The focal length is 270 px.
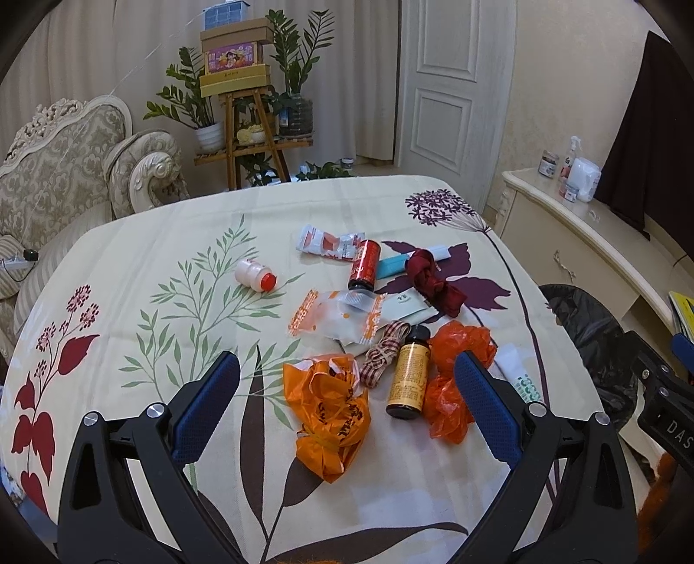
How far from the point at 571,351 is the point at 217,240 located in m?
0.421

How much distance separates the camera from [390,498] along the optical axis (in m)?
0.124

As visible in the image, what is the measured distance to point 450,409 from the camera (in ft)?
0.443

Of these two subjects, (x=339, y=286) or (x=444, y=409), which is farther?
(x=339, y=286)

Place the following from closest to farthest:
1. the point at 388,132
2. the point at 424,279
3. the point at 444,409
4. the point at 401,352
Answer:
the point at 444,409 → the point at 401,352 → the point at 424,279 → the point at 388,132

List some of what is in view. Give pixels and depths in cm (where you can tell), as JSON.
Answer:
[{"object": "flowered tablecloth", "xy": [217, 448], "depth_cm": 14.2}, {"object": "red can", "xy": [365, 265], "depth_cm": 24.1}, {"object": "sofa", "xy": [56, 182]}, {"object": "plant stand", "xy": [230, 137], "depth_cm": 98.5}, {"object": "red cap", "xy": [268, 282], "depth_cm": 23.9}, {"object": "checked ribbon", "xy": [382, 352], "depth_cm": 18.6}]

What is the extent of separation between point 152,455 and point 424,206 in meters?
0.383

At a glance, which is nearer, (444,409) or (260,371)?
(444,409)

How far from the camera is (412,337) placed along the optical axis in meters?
0.191

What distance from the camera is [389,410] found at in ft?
0.517

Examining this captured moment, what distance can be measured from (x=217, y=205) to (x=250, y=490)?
1.264ft

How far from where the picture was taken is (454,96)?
1.313 metres

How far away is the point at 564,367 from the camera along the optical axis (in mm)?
175

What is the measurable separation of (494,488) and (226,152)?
1.320m

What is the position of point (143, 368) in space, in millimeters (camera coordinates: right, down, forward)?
(-183, 79, 178)

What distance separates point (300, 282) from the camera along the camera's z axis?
10.07 inches

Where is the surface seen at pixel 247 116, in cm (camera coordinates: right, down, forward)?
(-48.4, -78.8, 105.2)

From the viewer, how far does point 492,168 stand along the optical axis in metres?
1.340
